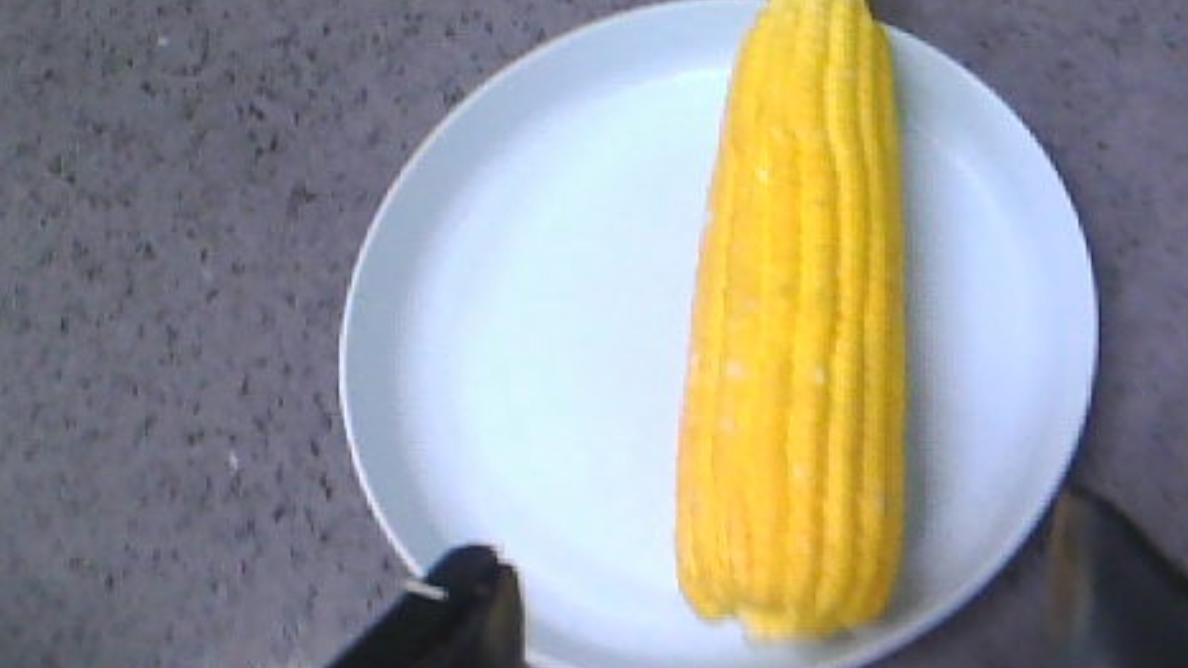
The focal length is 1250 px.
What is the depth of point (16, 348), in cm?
34.3
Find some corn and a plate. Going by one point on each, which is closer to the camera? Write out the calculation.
Corn: at (794, 391), depth: about 27.0 cm
Plate: at (516, 307), depth: about 33.1 cm
Depths: 27.0 < 33.1
Closer to the camera: corn
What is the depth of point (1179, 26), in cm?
34.7
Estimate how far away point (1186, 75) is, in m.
0.342
